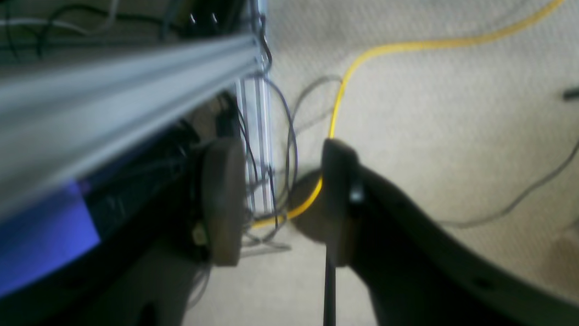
| the surface at (341, 88) z distance from camera | 66.1 centimetres. |
| the grey aluminium rail @ (95, 81) camera distance | 18.2 centimetres. |
| the surface at (569, 237) camera distance | 73.9 centimetres. |
